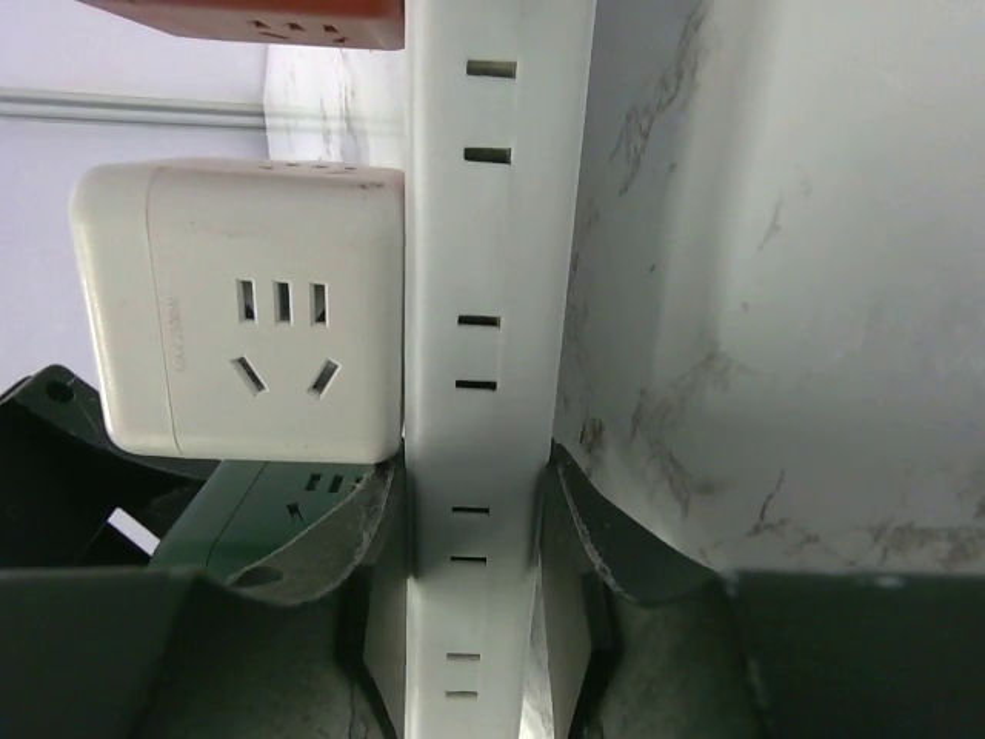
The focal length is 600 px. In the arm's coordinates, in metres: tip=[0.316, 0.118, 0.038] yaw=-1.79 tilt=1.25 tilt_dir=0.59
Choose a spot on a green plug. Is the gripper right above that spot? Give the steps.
Green plug: at (294, 510)
Where the gripper would land: (587, 440)
Gap right in the image ≈ -0.024 m
Gap up in the image ≈ -0.017 m
Image right, in the arm's axes = (cos(yaw), sin(yaw)) = (cos(-1.79), sin(-1.79)) = (-0.217, -0.976)
Image up, in the arm's axes = (-sin(yaw), cos(yaw)) = (0.976, -0.217)
Move = gap right * image right + gap up * image up = -0.024 * (-0.217, -0.976) + (-0.017) * (0.976, -0.217) = (-0.011, 0.027) m
Target = tip + move = (0.316, 0.118) + (-0.011, 0.027) = (0.305, 0.145) m
Length of the move = sqrt((-0.011)^2 + 0.027^2) = 0.029 m
Lined up (within 0.02 m)? 0.029 >= 0.02, so no
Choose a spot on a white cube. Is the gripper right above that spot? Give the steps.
White cube: at (248, 324)
Where the gripper would land: (587, 440)
Gap right in the image ≈ 0.015 m (measured parallel to the ground, though from here the point appears left of the landing spot)
Gap up in the image ≈ 0.035 m
Image right, in the arm's axes = (cos(yaw), sin(yaw)) = (cos(-1.79), sin(-1.79)) = (-0.217, -0.976)
Image up, in the arm's axes = (-sin(yaw), cos(yaw)) = (0.976, -0.217)
Move = gap right * image right + gap up * image up = 0.015 * (-0.217, -0.976) + 0.035 * (0.976, -0.217) = (0.031, -0.022) m
Target = tip + move = (0.316, 0.118) + (0.031, -0.022) = (0.347, 0.096) m
Length of the move = sqrt(0.031^2 + (-0.022)^2) = 0.038 m
Lined up (within 0.02 m)? 0.038 >= 0.02, so no
